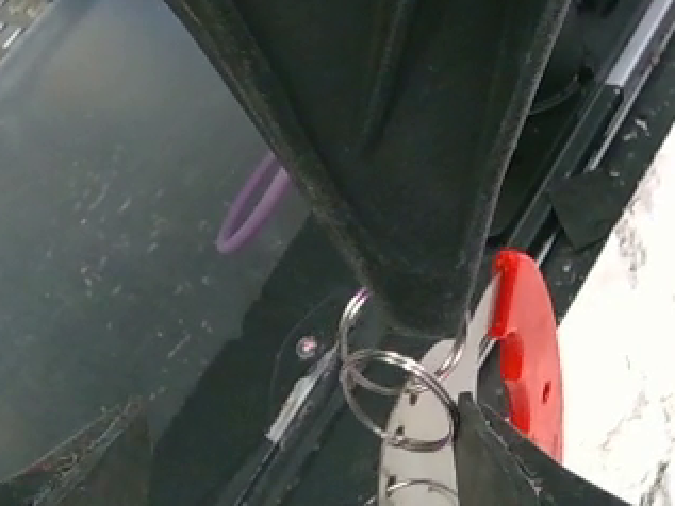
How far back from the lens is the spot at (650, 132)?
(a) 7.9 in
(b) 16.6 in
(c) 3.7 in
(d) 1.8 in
(b) 16.6 in
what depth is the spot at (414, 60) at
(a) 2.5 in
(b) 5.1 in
(b) 5.1 in
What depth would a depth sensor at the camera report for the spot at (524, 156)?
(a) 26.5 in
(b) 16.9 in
(b) 16.9 in
